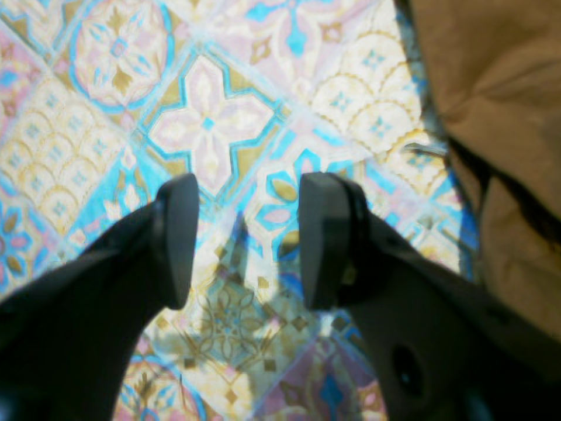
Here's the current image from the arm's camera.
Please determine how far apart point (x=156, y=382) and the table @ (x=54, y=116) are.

Roughly 20.9 centimetres in a straight line.

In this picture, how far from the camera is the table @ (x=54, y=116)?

Roughly 22.9 centimetres.

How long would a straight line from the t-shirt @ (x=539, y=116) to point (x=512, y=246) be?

I get 6.5 centimetres.

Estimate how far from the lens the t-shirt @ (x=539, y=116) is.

16.2 centimetres or so.

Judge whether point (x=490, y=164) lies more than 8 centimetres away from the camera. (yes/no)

yes

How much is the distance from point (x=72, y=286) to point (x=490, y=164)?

Estimated: 18.4 centimetres.

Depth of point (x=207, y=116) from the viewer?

Roughly 20.7 centimetres.

